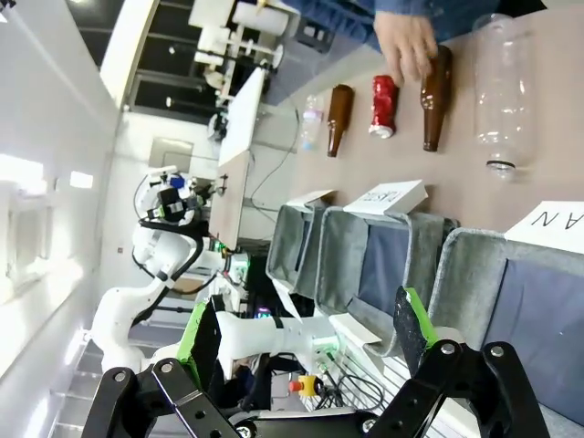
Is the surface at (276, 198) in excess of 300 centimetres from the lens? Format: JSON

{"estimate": false}

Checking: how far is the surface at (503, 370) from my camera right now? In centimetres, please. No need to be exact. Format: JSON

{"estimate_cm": 8}

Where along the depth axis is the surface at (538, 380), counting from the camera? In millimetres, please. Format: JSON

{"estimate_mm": 296}

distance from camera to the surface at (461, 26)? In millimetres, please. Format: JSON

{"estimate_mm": 512}

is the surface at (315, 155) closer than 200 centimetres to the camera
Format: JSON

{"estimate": true}

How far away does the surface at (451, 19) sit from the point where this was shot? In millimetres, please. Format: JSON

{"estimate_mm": 505}

